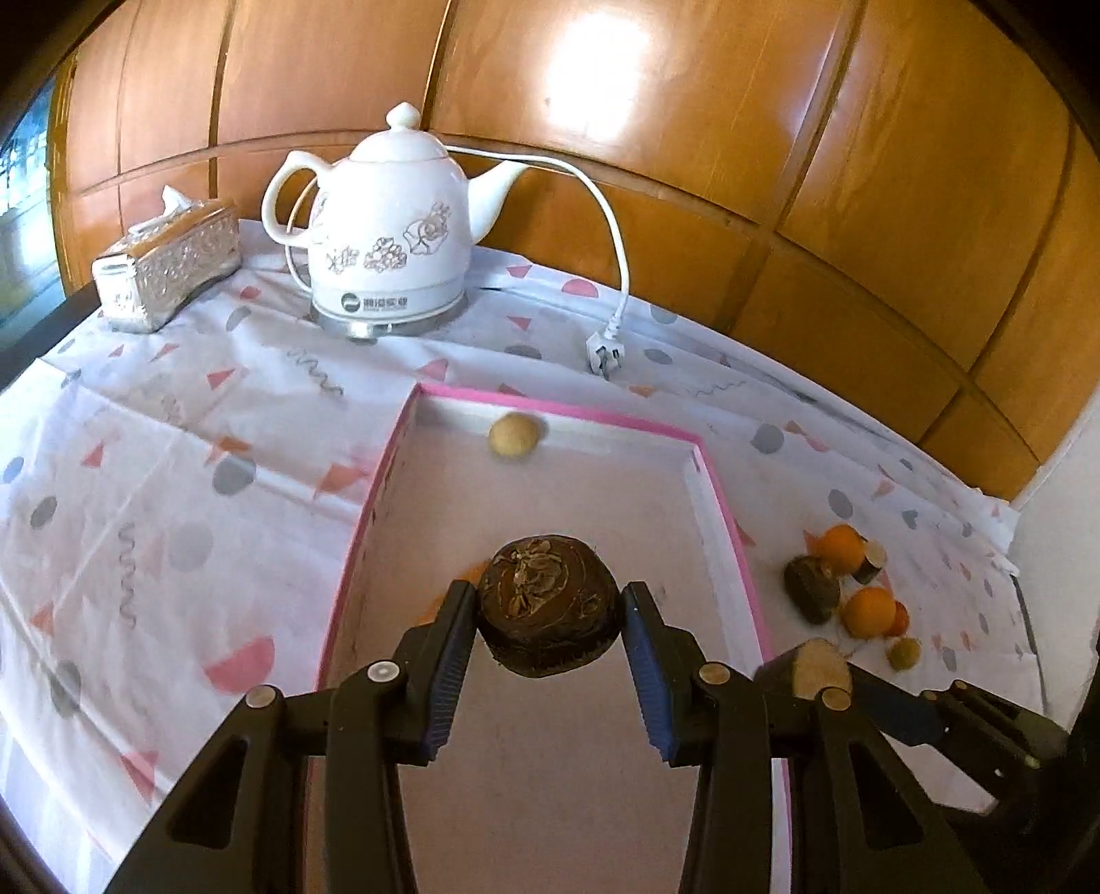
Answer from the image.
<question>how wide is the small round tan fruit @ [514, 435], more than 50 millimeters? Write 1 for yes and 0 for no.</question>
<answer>0</answer>
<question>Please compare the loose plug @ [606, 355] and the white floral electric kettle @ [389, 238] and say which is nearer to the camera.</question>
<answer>white floral electric kettle</answer>
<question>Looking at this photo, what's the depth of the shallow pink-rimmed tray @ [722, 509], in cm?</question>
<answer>22.9</answer>
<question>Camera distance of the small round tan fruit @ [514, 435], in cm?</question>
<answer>24.1</answer>
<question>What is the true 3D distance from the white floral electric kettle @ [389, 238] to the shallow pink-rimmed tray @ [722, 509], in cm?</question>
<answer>29.5</answer>
